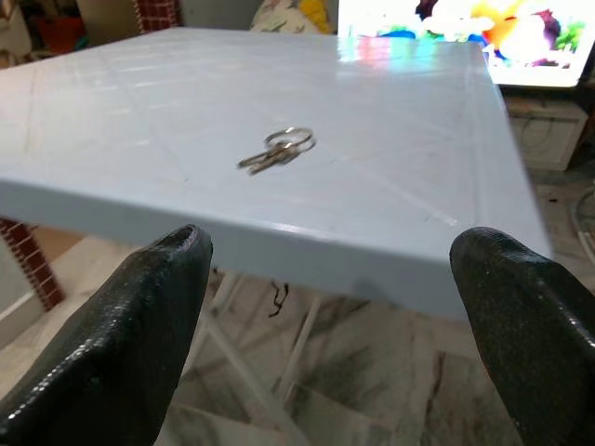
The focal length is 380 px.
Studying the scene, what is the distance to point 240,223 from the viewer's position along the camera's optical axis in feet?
0.756

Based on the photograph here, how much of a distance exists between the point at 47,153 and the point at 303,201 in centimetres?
22.5

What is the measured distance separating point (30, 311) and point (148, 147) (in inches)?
43.23

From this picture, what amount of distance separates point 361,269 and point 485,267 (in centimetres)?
13.2

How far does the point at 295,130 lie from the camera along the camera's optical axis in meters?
0.343

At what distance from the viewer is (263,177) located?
0.269 meters

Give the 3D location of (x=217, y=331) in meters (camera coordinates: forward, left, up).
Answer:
(0.663, 0.141, -0.201)

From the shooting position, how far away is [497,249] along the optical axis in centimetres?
8.3

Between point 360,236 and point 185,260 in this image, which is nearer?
point 185,260

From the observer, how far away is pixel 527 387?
0.232ft

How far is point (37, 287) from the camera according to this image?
111.8 cm

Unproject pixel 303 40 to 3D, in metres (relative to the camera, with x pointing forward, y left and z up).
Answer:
(0.824, -0.015, 0.389)

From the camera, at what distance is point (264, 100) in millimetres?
423

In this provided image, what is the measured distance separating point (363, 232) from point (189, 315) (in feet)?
0.468

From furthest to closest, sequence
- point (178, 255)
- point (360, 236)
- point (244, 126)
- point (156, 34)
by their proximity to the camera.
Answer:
1. point (156, 34)
2. point (244, 126)
3. point (360, 236)
4. point (178, 255)

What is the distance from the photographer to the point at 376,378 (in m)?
0.929

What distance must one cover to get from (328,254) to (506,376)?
0.143 metres

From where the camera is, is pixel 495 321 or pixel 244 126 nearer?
pixel 495 321

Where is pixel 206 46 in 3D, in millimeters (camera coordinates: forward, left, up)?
(750, 180, 341)

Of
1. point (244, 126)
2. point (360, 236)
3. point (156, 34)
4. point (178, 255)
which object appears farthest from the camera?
point (156, 34)

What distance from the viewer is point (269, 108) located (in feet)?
1.310

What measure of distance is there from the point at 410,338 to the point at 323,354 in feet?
0.805

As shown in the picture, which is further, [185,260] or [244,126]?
[244,126]
